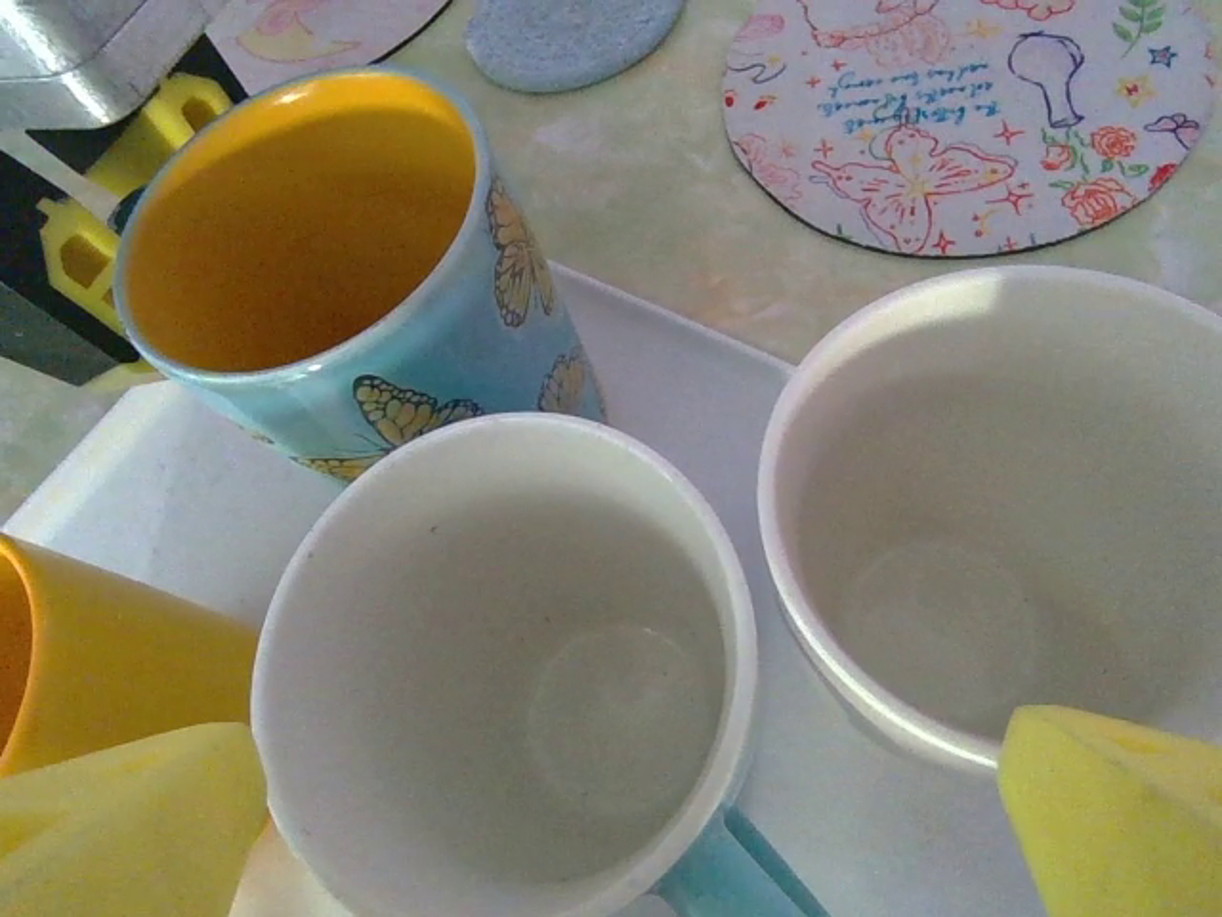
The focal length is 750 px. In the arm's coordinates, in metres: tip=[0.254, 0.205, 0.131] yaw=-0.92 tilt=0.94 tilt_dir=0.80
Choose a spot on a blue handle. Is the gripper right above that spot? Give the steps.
Blue handle: at (732, 874)
Where the gripper would land: (726, 804)
Gap right in the image ~ 0.009 m
Gap up in the image ~ -0.014 m
Image right, in the arm's axes = (cos(yaw), sin(yaw)) = (cos(-0.92), sin(-0.92)) = (0.606, -0.796)
Image up, in the arm's axes = (-sin(yaw), cos(yaw)) = (0.796, 0.606)
Move = gap right * image right + gap up * image up = 0.009 * (0.606, -0.796) + (-0.014) * (0.796, 0.606) = (-0.006, -0.016) m
New position = tip + move = (0.254, 0.205) + (-0.006, -0.016) = (0.248, 0.189) m
Length of the move = sqrt((-0.006)**2 + (-0.016)**2) = 0.017 m
Lined up (within 0.02 m)? 0.017 < 0.02, so yes
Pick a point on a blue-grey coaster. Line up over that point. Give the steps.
Blue-grey coaster: at (531, 46)
Where the gripper would land: (726, 804)
Gap right in the image ~ -0.058 m
Gap up in the image ~ 0.315 m
Image right, in the arm's axes = (cos(yaw), sin(yaw)) = (cos(-0.92), sin(-0.92)) = (0.606, -0.796)
Image up, in the arm's axes = (-sin(yaw), cos(yaw)) = (0.796, 0.606)
Move = gap right * image right + gap up * image up = -0.058 * (0.606, -0.796) + 0.315 * (0.796, 0.606) = (0.216, 0.237) m
New position = tip + move = (0.254, 0.205) + (0.216, 0.237) = (0.470, 0.442) m
Length of the move = sqrt(0.216**2 + 0.237**2) = 0.321 m
Lined up before the move (within 0.02 m)? 0.321 >= 0.02, so no
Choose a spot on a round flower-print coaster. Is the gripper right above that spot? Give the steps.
Round flower-print coaster: at (930, 128)
Where the gripper would land: (726, 804)
Gap right in the image ~ 0.097 m
Gap up in the image ~ 0.223 m
Image right, in the arm's axes = (cos(yaw), sin(yaw)) = (cos(-0.92), sin(-0.92)) = (0.606, -0.796)
Image up, in the arm's axes = (-sin(yaw), cos(yaw)) = (0.796, 0.606)
Move = gap right * image right + gap up * image up = 0.097 * (0.606, -0.796) + 0.223 * (0.796, 0.606) = (0.236, 0.058) m
New position = tip + move = (0.254, 0.205) + (0.236, 0.058) = (0.490, 0.263) m
Length of the move = sqrt(0.236**2 + 0.058**2) = 0.243 m
Lined up (within 0.02 m)? 0.243 >= 0.02, so no
